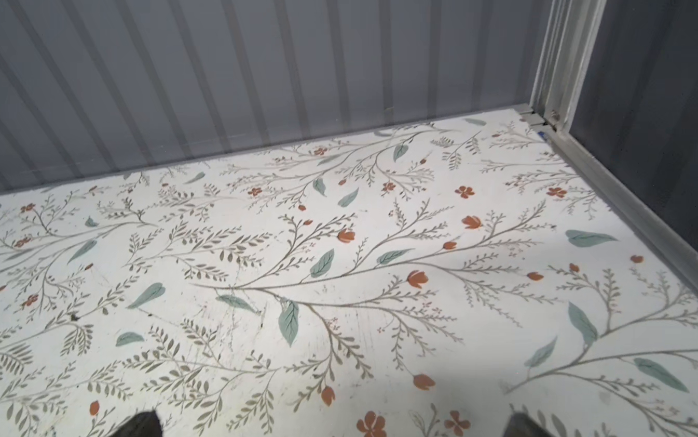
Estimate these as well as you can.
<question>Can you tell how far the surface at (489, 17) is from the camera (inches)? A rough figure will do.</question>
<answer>16</answer>
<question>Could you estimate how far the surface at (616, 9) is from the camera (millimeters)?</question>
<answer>364</answer>
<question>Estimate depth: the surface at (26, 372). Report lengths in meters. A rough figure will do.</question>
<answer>0.24</answer>
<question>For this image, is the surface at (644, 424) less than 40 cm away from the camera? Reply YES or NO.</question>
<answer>YES.</answer>
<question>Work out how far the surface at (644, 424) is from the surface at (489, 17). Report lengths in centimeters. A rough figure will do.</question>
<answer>39</answer>
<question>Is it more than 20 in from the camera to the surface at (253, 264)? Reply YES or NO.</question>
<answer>NO.</answer>
